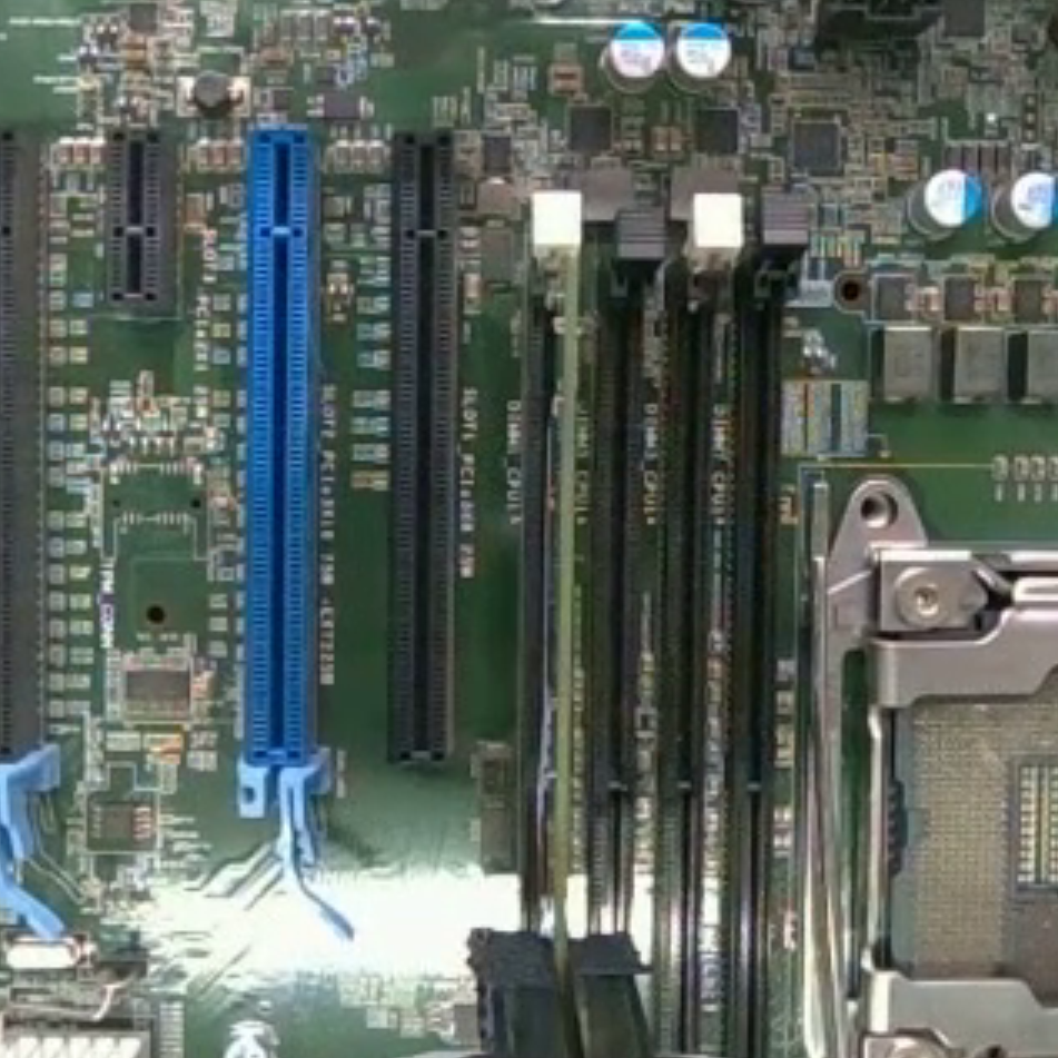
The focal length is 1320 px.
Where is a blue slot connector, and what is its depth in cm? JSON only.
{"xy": [282, 155], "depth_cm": 18.7}
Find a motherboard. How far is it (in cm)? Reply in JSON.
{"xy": [282, 452], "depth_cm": 18.9}
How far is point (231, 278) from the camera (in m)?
0.20
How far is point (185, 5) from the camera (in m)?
0.19
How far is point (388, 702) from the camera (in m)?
0.19
